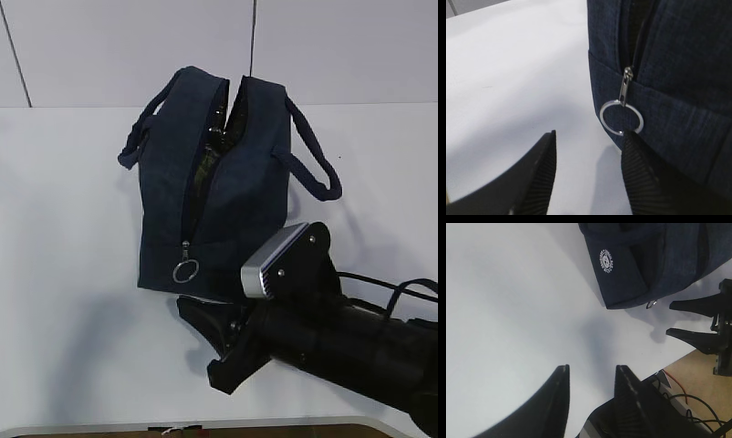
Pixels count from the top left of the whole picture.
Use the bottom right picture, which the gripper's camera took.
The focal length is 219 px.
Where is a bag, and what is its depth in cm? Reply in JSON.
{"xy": [647, 259], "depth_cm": 25.3}
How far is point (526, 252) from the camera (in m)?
0.348
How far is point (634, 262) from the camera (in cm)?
26.6
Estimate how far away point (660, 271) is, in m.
0.243
